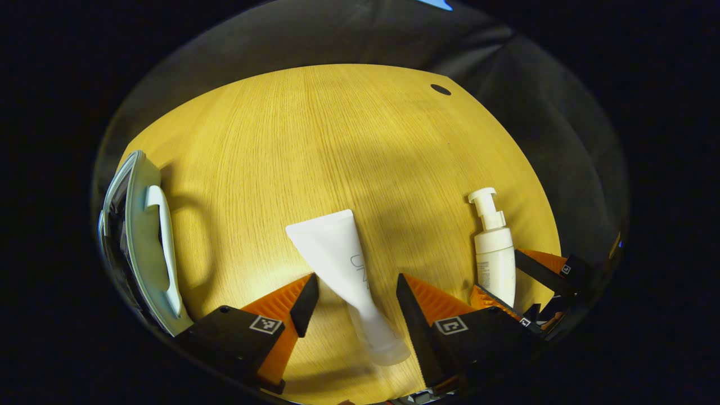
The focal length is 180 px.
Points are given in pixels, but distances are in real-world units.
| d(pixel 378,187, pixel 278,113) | 0.200 metres |
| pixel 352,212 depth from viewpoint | 0.175 metres |
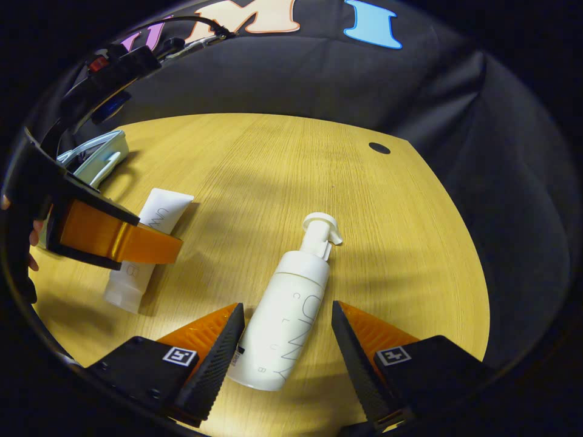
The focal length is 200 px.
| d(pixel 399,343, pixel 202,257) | 0.200 metres |
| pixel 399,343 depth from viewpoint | 0.073 metres |
